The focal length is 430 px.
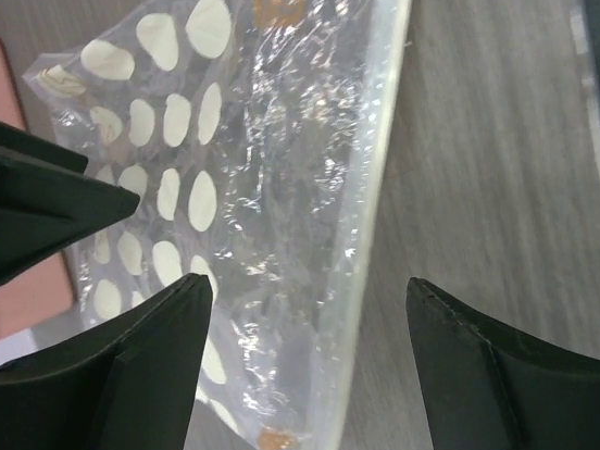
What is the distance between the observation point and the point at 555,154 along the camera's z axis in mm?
144

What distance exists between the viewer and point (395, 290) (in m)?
0.200

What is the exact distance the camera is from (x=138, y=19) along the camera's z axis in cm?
26.9

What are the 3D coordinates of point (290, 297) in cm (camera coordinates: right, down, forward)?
(-0.5, 4.0, 23.3)

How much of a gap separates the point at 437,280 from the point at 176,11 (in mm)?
205

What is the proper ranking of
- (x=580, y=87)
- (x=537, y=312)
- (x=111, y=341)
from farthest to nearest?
1. (x=537, y=312)
2. (x=580, y=87)
3. (x=111, y=341)

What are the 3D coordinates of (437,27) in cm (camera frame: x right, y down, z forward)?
(5.2, -7.4, 15.9)

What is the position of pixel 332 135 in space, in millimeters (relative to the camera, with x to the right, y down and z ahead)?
(15, -42, 200)

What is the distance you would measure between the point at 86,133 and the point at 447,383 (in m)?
0.337

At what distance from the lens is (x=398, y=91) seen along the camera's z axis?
6.88 inches

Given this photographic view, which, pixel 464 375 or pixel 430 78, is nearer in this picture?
pixel 464 375

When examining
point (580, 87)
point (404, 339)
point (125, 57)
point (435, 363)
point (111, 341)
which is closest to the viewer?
point (111, 341)

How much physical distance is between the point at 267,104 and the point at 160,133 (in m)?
0.098

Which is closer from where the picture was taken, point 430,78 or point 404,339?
point 430,78

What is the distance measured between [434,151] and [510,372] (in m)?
0.116

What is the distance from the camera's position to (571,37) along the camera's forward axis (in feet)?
0.441

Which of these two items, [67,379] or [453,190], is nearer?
[67,379]

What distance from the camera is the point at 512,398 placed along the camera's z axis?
7.1 centimetres

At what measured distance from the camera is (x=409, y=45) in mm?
168

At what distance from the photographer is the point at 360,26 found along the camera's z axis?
178 mm

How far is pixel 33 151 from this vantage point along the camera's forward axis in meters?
0.277

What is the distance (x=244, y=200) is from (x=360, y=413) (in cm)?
13.6

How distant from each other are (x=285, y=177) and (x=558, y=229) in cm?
12.7
